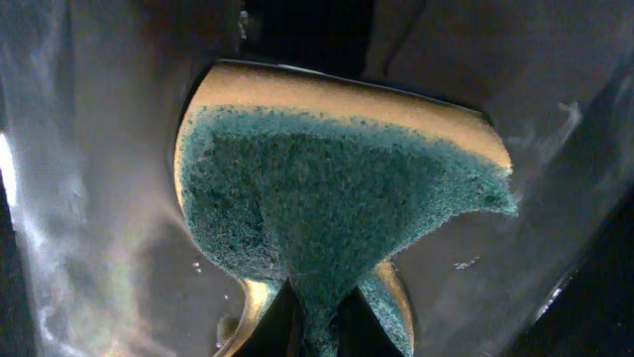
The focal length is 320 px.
(1) Distance, the spot at (377, 73) to the spot at (349, 160)? Answer in millimetres. Use a full sentence.
Solution: The spot at (377, 73) and the spot at (349, 160) sit about 22 millimetres from each other.
(2) Could you work out the distance between the spot at (498, 106) and the spot at (390, 122)? Answer in millimetres. Use a full sentence.
Solution: The estimated distance from the spot at (390, 122) to the spot at (498, 106) is 35 millimetres.
(3) Give me the depth of the spot at (591, 76). Answer in millimetres. Use a full sentence.
Solution: Looking through the camera, the spot at (591, 76) is about 83 millimetres away.
